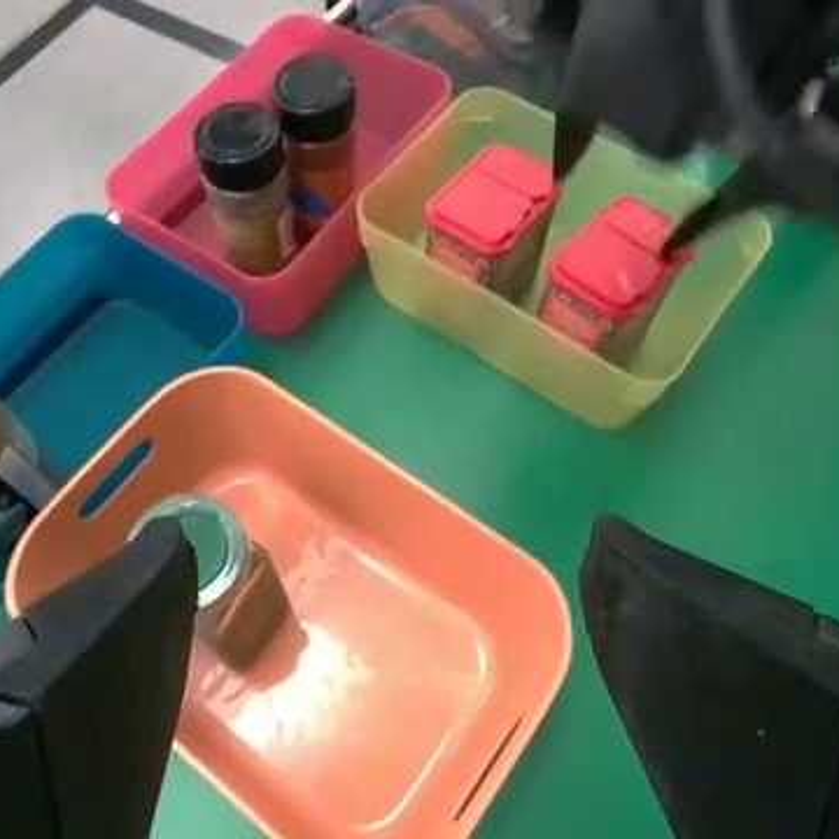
Which side of the blue tray at (101, 318) would you tap to send it toward the middle of the picture, left or right? Answer: left
Should the operator aim the camera further left or right to push the magenta-pink plastic tray at (157, 194) out of the frame sooner? Answer: right
